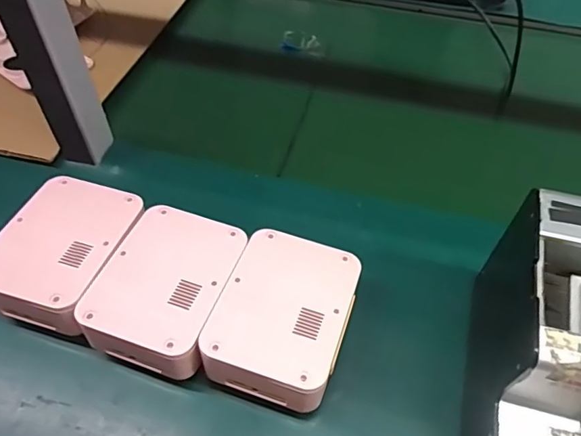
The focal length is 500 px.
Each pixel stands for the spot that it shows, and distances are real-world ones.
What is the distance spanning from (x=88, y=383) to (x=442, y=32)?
0.745 m

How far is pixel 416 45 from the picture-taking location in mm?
851

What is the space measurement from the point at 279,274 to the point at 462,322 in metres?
0.170

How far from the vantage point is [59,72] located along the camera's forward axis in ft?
1.456

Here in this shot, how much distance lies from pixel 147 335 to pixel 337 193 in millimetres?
260

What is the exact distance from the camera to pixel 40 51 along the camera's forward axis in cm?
42.7

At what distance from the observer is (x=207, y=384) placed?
400 millimetres

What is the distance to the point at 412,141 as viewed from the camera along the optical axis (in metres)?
0.628

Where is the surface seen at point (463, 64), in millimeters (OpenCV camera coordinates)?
(295, -261, 841)

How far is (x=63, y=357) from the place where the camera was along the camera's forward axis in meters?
0.410

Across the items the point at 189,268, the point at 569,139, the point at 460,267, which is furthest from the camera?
the point at 569,139

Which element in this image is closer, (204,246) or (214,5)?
(204,246)

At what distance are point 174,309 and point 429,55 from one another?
0.674 metres

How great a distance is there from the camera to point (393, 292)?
459 mm

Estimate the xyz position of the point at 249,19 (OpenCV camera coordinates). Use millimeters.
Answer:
(-68, -328, 824)

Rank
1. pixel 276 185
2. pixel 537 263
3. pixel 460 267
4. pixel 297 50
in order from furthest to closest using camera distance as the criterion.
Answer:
pixel 297 50 > pixel 276 185 > pixel 460 267 > pixel 537 263

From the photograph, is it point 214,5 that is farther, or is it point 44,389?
point 214,5

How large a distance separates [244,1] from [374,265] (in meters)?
0.564

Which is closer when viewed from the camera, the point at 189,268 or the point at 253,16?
the point at 189,268

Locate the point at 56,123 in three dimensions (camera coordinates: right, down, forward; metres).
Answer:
(-0.232, -0.094, 0.496)

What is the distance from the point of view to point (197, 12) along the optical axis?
76.6cm

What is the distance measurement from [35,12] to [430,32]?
25.05 inches

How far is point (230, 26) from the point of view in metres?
0.797
